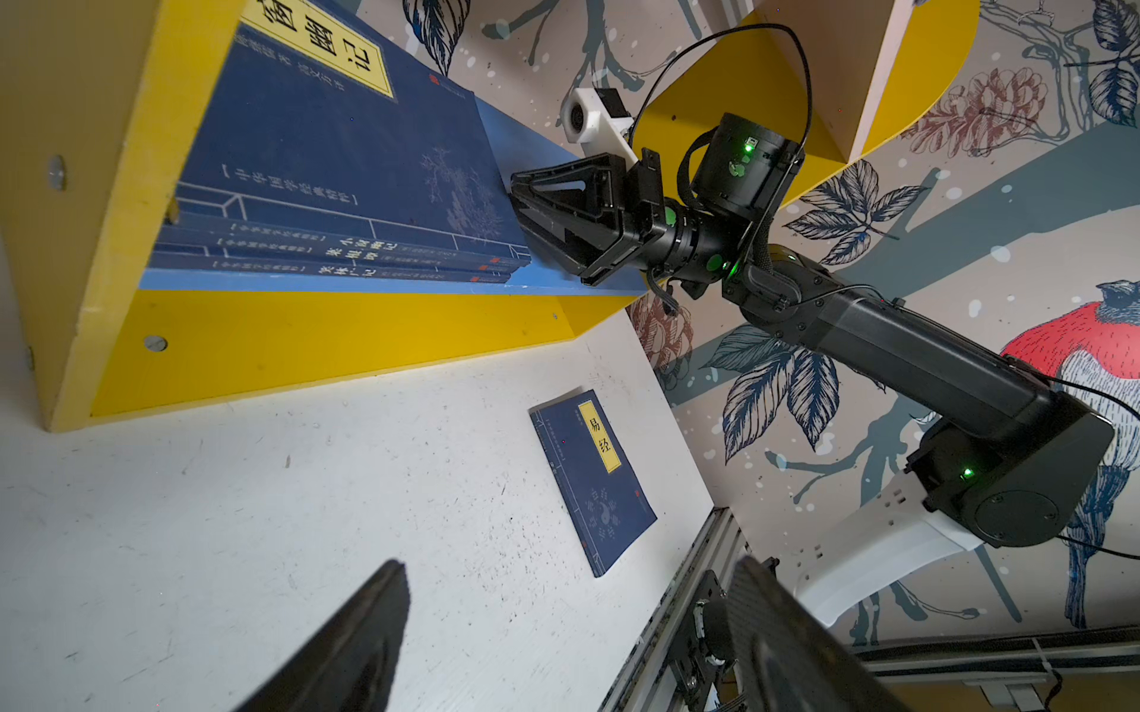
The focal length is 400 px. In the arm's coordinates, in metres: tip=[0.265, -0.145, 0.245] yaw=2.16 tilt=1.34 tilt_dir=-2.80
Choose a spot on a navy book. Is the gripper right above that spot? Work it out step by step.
Navy book: at (611, 512)
Spot straight below the gripper: (235, 682)
Gap right in the image ≈ 0.322 m
Gap up in the image ≈ 0.177 m
Image right, in the arm's axes = (cos(yaw), sin(yaw)) = (cos(2.16), sin(2.16)) = (-0.556, 0.831)
Image up, in the arm's axes = (-sin(yaw), cos(yaw)) = (-0.831, -0.556)
Move = gap right * image right + gap up * image up = 0.322 * (-0.556, 0.831) + 0.177 * (-0.831, -0.556) = (-0.326, 0.169) m
New position = tip + move = (0.265, -0.145) + (-0.326, 0.169) = (-0.061, 0.024) m
Distance to move = sqrt((-0.326)^2 + 0.169^2) = 0.367 m
Lined up (within 0.02 m)? 0.367 >= 0.02, so no
